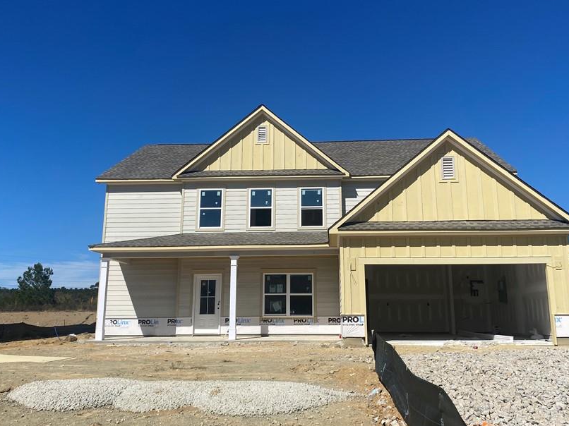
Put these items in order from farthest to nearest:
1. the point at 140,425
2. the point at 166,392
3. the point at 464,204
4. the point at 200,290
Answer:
the point at 200,290, the point at 464,204, the point at 166,392, the point at 140,425

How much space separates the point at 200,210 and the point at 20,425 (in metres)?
12.7

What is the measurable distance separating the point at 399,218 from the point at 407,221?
280 millimetres

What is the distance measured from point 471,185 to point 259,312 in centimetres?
893

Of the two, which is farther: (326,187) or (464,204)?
(326,187)

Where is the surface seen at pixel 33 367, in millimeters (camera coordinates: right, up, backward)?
(-6029, -3721, -11974)

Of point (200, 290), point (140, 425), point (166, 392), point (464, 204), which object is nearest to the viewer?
point (140, 425)

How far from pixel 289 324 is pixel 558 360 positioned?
984 cm

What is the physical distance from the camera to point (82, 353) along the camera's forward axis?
14653mm

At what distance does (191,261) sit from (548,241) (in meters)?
12.6

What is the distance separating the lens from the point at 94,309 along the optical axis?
46904 millimetres

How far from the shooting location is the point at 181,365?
39.4 ft

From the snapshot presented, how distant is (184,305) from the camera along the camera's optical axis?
1908 cm

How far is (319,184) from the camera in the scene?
19.6 meters

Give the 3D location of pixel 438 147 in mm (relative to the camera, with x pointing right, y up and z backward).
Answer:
(5043, 2135, -15801)

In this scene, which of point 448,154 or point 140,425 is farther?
point 448,154

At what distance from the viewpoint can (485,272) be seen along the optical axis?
66.0ft

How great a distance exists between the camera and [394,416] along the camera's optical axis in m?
7.18

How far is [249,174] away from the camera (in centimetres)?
1959

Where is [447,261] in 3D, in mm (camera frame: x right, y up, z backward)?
(5003, -1478, -14859)

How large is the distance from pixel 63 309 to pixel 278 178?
115ft

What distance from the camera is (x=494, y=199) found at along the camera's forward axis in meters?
15.5

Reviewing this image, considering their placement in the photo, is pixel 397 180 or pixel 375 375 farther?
pixel 397 180
